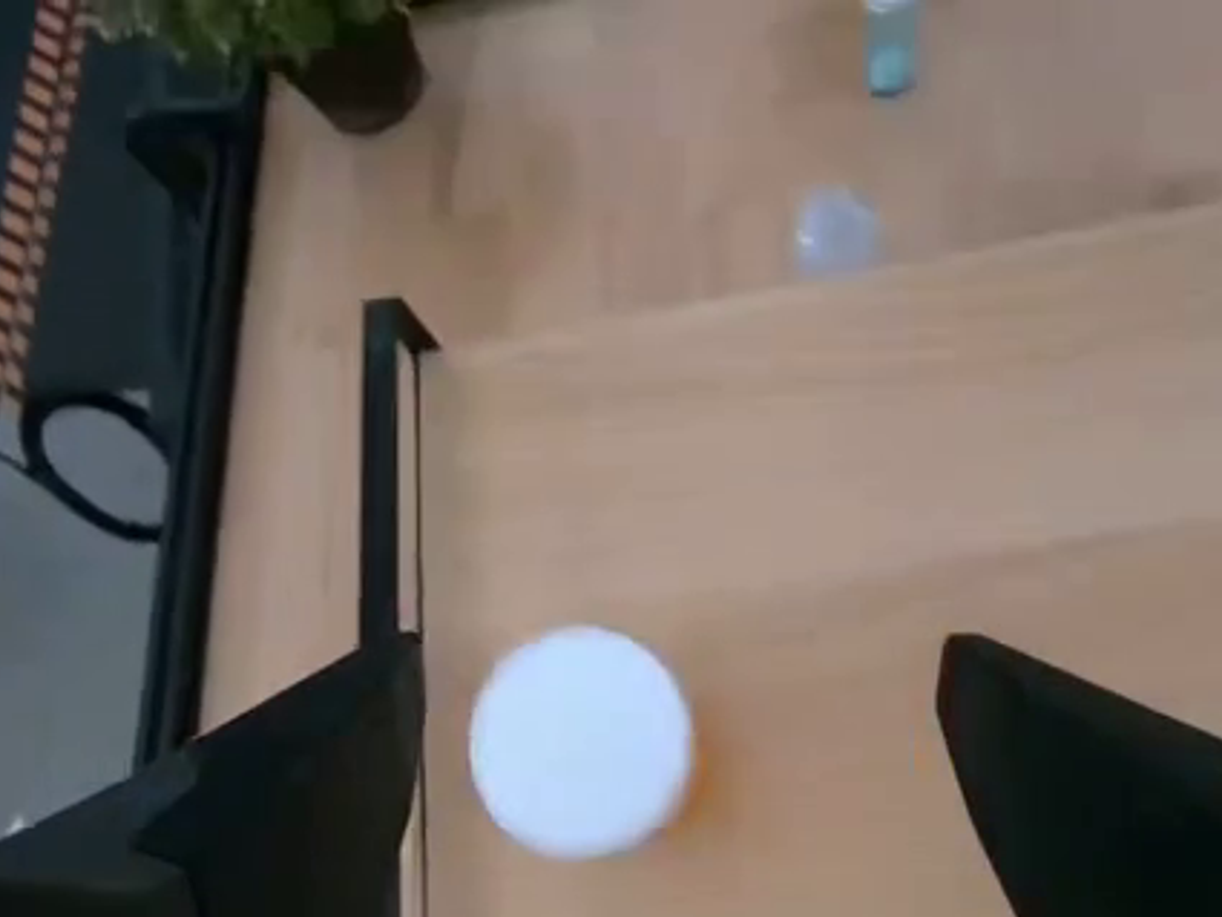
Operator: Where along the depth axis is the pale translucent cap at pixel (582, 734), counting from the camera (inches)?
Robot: approximately 7.4 inches
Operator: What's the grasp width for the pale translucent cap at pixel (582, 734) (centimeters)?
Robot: approximately 4.5 centimeters
